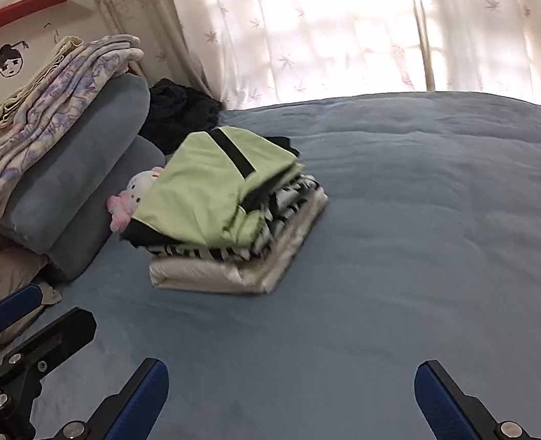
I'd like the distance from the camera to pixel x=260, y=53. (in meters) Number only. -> 0.923
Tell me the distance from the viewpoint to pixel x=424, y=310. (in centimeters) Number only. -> 20.1
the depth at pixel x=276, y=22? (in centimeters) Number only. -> 83.9
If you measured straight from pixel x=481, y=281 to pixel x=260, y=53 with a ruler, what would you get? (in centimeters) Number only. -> 95.1
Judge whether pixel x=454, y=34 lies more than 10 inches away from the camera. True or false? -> True
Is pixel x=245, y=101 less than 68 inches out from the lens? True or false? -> True
